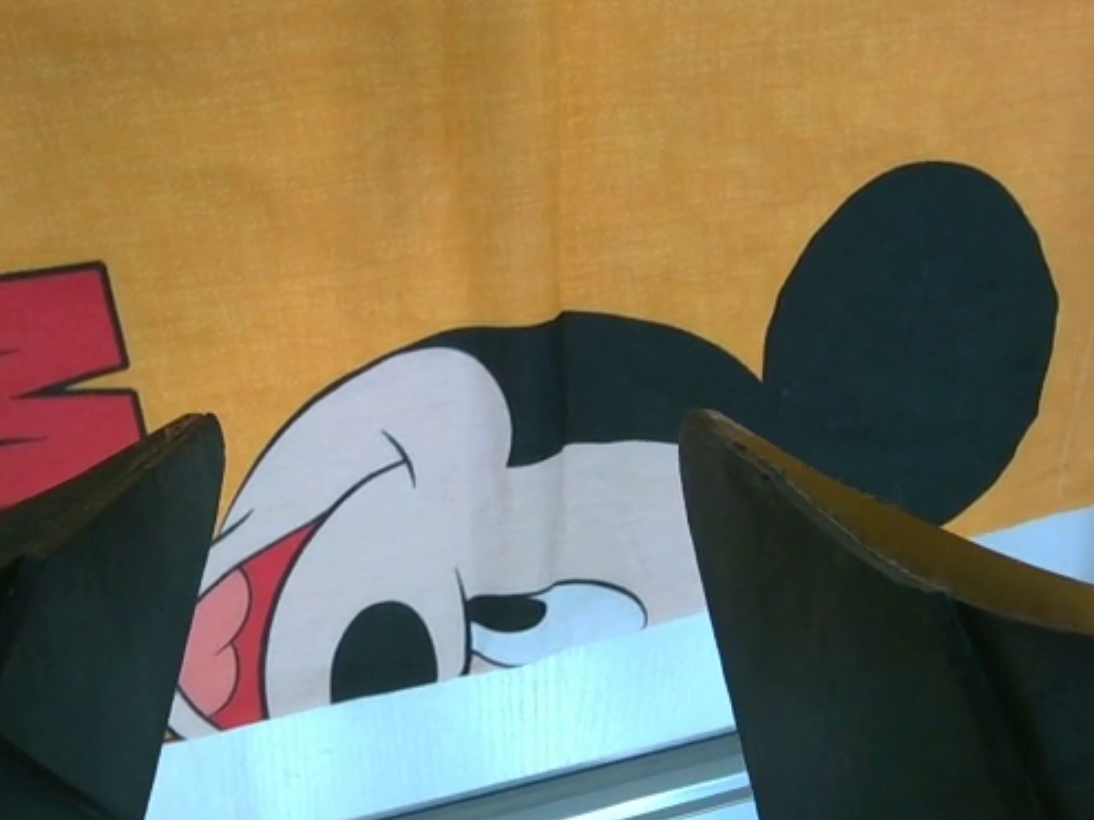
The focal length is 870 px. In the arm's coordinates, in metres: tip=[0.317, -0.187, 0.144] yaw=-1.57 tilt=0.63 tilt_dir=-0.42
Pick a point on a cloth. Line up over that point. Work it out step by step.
Cloth: at (387, 56)
Spot straight below the gripper: (336, 267)
Offset right in the picture ≈ 0.017 m
Offset up in the picture ≈ 0.061 m
Picture right, in the arm's axes = (cos(yaw), sin(yaw)) = (cos(-1.57), sin(-1.57)) = (0.001, -1.000)
Picture up, in the arm's axes = (-sin(yaw), cos(yaw)) = (1.000, 0.001)
Move = offset right · picture right + offset up · picture up = 0.017 · (0.001, -1.000) + 0.061 · (1.000, 0.001) = (0.061, -0.017) m
New position = tip + move = (0.317, -0.187) + (0.061, -0.017) = (0.378, -0.204) m
Length of the move = √(0.061² + (-0.017)²) = 0.063 m
Lined up before the move (within 0.02 m)? 0.063 ≥ 0.02, so no
